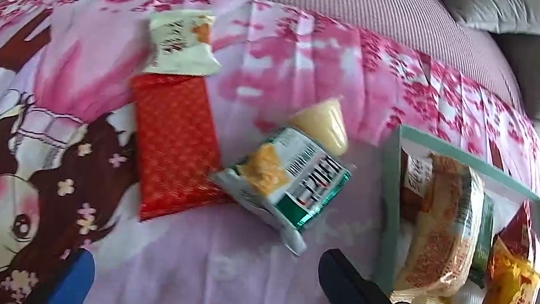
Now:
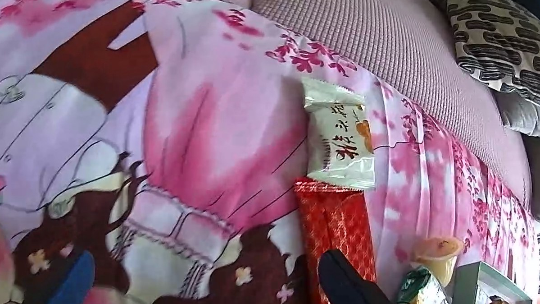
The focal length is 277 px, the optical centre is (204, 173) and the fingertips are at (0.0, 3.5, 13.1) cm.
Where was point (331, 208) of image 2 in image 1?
[165, 93]
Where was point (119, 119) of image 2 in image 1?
[22, 75]
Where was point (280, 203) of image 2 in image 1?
[122, 99]
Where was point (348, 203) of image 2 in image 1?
[184, 87]
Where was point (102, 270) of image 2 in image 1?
[4, 163]
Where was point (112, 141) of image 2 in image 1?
[17, 89]
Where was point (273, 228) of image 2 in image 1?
[111, 115]
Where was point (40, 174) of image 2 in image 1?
out of view
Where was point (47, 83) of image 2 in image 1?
out of view
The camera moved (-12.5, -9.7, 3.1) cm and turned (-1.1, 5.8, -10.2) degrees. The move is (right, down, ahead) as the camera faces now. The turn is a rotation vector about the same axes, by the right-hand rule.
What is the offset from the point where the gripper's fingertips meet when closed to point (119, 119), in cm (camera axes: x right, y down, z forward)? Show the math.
Same point in image 1: (22, 75)
Lens distortion: too large to triangulate
Depth by eye ≈ 16.4 cm
Right of the camera ≈ -5.3 cm
Down from the camera ≈ -3.4 cm
From the fingertips = (right, down, depth) - fingertips = (-5.3, -3.4, 16.4) - (0.0, 3.5, 13.1) = (-5.3, -6.9, 3.3) cm
Between the fingers? no
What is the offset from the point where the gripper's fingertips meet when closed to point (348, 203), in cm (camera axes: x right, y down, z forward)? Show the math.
Same point in image 1: (184, 87)
Lens distortion: too large to triangulate
Depth by eye ≈ 17.2 cm
Right of the camera ≈ 9.9 cm
Down from the camera ≈ 2.0 cm
From the fingertips = (right, down, depth) - fingertips = (9.9, 2.0, 17.2) - (0.0, 3.5, 13.1) = (9.9, -1.5, 4.1) cm
Between the fingers? no
